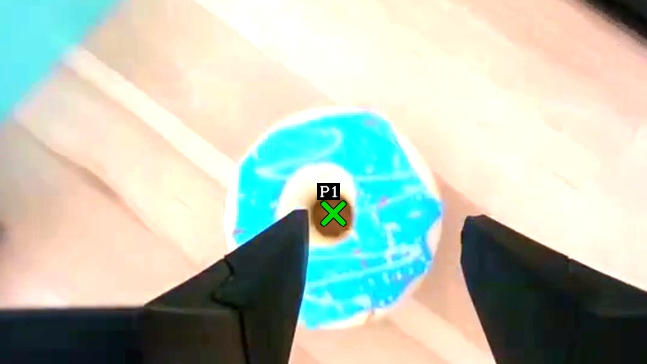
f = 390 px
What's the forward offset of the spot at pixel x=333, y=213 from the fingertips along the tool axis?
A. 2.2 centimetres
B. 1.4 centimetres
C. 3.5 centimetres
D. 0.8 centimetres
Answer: C.
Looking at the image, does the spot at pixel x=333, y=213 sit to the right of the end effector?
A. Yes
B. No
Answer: B.
